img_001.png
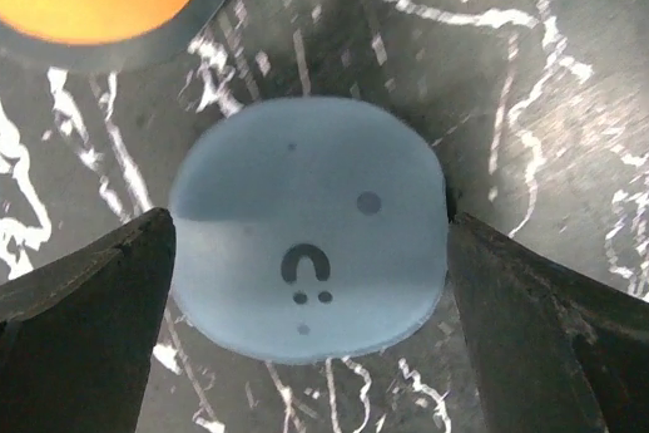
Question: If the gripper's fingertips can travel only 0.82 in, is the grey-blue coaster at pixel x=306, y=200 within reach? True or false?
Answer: true

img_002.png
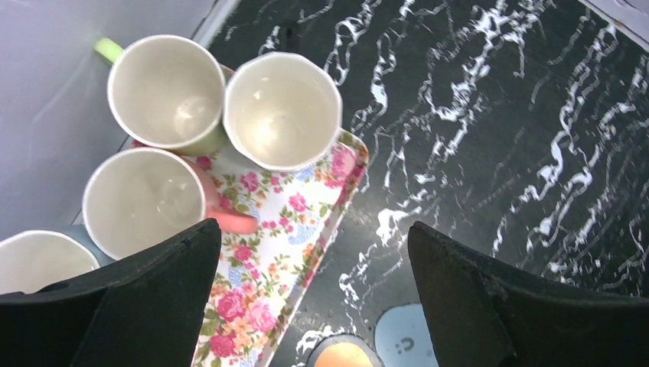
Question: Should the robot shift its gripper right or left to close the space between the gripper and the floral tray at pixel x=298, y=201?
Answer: left

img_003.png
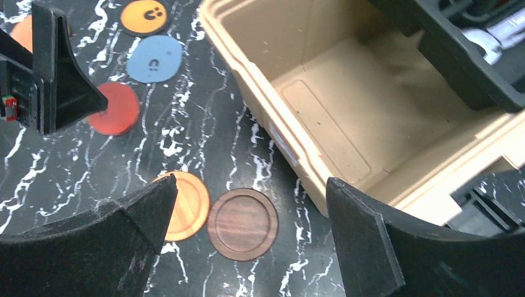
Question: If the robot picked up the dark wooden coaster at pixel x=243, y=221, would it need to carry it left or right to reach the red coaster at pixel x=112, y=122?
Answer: left

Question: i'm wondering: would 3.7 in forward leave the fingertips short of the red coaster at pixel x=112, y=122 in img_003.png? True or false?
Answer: true

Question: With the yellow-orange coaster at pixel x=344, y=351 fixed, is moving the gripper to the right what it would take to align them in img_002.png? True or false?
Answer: true

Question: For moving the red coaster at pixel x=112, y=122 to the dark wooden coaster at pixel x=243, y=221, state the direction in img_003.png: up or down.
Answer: down

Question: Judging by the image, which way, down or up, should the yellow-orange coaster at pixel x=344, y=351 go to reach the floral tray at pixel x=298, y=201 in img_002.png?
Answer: up

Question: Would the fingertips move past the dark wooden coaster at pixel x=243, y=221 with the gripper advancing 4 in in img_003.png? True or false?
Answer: true

